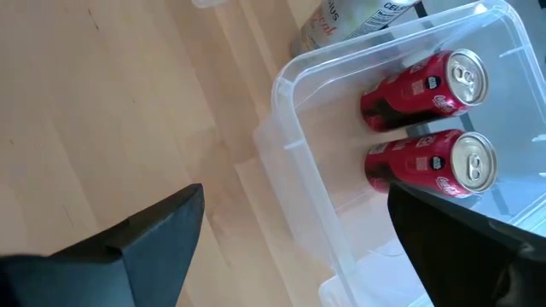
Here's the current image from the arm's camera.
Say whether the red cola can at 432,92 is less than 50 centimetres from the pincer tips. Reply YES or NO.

YES

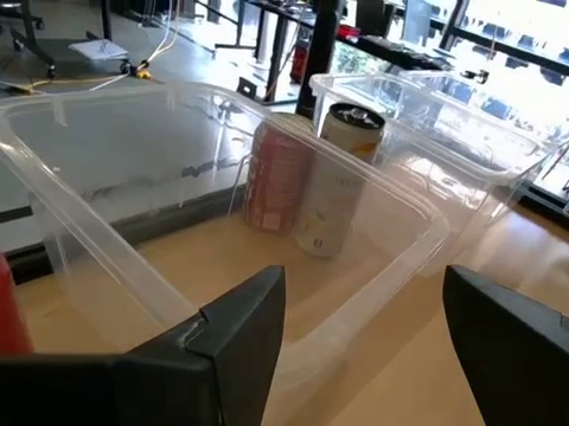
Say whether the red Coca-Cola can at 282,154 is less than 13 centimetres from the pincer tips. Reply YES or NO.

NO

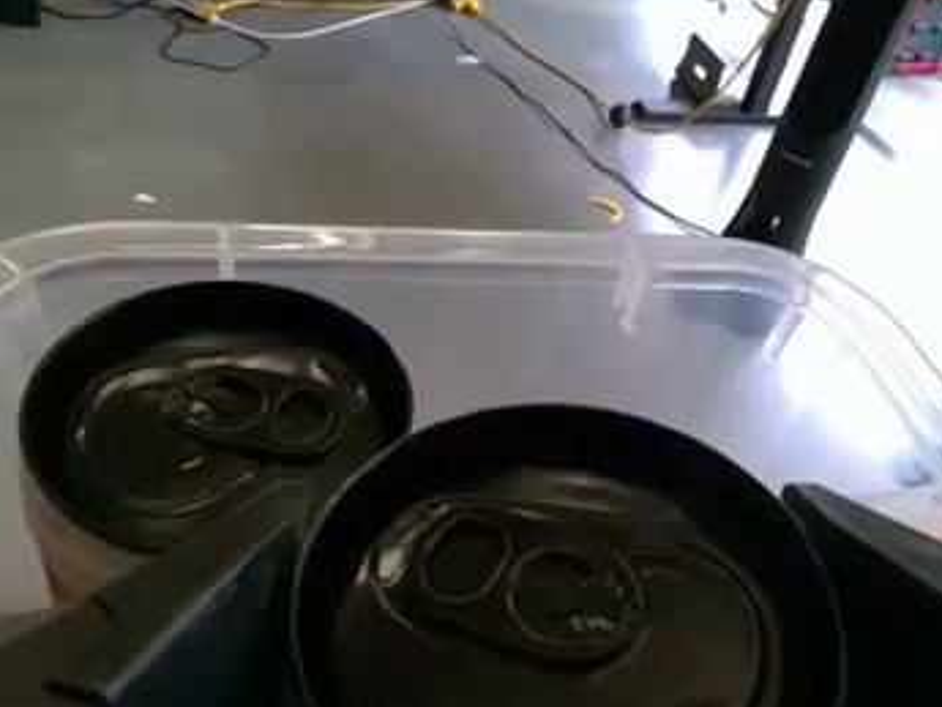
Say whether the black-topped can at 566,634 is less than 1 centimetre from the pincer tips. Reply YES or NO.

NO

